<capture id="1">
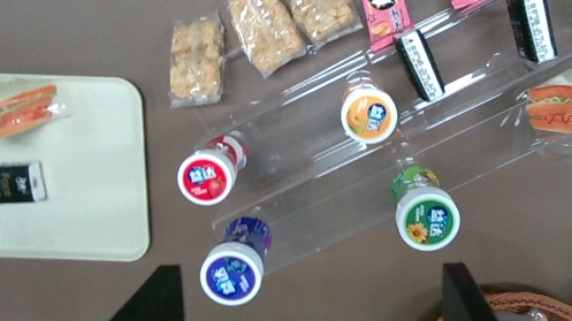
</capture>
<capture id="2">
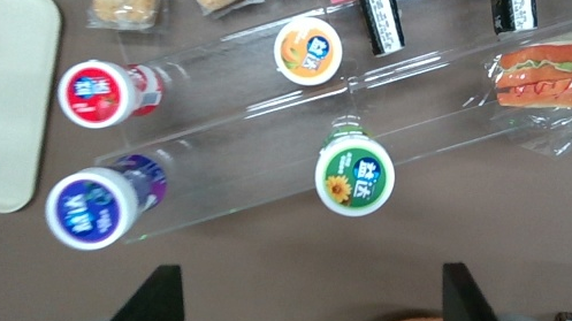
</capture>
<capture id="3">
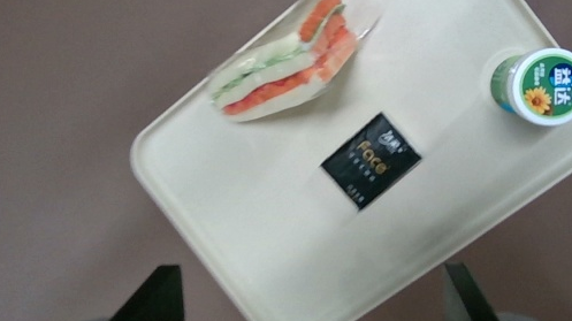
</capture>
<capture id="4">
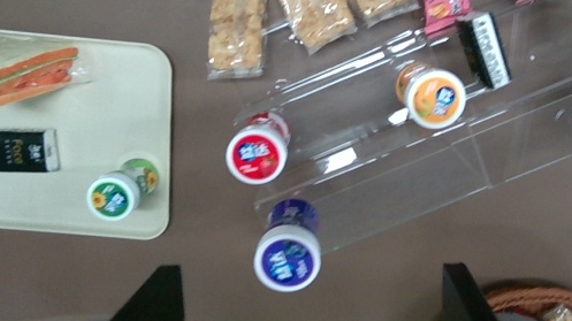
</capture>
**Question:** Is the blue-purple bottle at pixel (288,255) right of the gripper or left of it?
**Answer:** left

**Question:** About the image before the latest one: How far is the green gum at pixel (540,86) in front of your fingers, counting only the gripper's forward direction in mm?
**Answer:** 164 mm

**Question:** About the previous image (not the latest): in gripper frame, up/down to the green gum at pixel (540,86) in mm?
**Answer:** up by 53 mm

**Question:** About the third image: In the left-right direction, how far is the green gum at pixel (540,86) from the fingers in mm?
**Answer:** right by 146 mm

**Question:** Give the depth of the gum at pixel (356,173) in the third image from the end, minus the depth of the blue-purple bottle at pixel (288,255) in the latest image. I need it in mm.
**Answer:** -66 mm

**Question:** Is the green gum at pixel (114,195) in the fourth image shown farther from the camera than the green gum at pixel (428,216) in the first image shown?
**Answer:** yes

